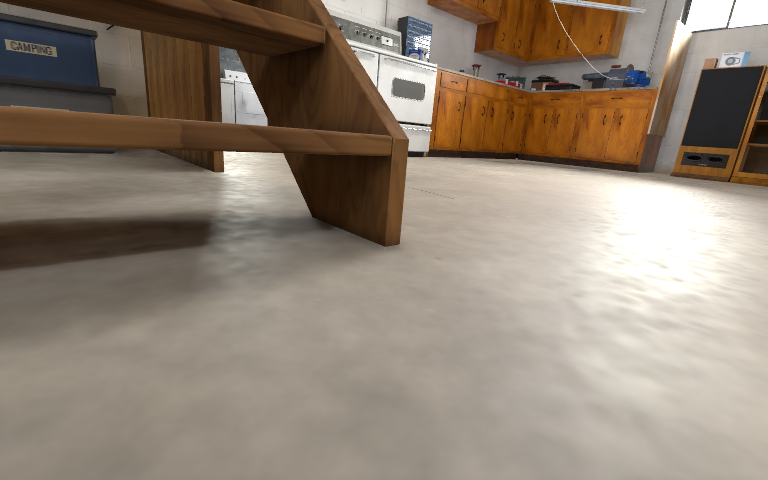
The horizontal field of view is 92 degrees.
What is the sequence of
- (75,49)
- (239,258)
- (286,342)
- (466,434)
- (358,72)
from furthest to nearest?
(75,49), (358,72), (239,258), (286,342), (466,434)

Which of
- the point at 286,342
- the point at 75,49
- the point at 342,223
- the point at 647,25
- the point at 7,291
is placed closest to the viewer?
the point at 286,342

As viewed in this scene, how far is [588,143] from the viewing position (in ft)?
14.962

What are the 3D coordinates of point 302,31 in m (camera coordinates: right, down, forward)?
(-0.160, -0.409, 0.734)

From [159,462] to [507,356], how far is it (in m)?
0.302

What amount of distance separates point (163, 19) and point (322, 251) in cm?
50.3

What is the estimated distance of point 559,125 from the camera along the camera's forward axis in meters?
4.793

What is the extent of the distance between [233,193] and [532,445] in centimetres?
106.8

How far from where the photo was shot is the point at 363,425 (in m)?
0.274

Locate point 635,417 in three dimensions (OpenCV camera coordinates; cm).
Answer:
(20.5, 14.4, 30.5)

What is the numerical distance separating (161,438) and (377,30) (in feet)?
13.818

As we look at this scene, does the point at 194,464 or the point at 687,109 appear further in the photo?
the point at 687,109

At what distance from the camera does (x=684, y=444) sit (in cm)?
28.0

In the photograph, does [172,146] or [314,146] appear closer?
[172,146]

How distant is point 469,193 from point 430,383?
50.24 inches

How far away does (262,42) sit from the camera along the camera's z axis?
2.600 feet

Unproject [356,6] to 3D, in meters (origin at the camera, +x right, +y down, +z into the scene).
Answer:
(-0.275, -2.335, 3.742)

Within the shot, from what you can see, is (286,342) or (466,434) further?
(286,342)

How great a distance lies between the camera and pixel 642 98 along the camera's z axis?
4.094m

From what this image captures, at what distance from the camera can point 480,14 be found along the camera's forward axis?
4.505 meters

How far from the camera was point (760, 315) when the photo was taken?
1.733 ft

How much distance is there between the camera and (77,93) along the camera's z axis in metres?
1.793

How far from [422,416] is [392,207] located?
1.484ft
